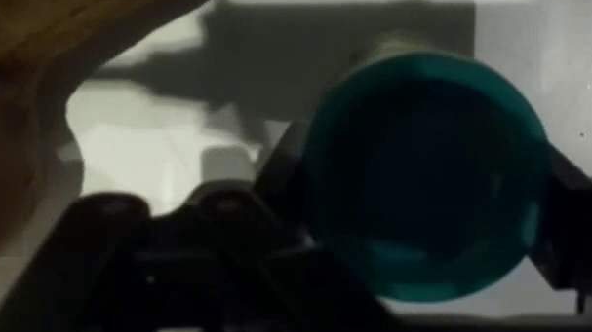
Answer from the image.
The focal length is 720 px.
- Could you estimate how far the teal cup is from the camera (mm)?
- ~149 millimeters
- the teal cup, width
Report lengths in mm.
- ~49 millimeters
